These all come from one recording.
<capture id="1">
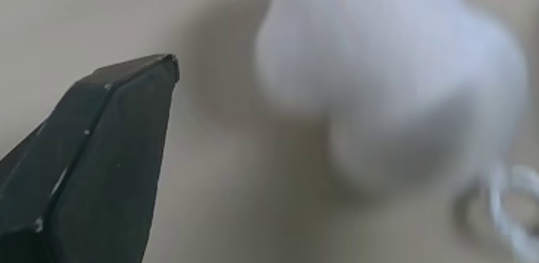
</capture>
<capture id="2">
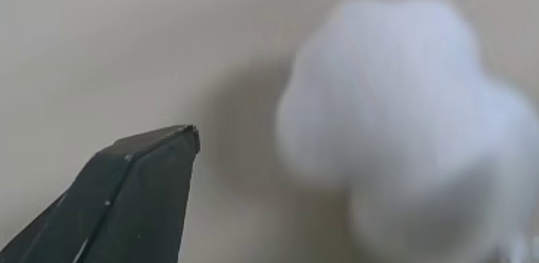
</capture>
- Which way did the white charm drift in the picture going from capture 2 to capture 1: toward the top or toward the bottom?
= toward the top
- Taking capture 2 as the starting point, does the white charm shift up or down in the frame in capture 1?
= up
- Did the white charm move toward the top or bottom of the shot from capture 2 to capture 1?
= top
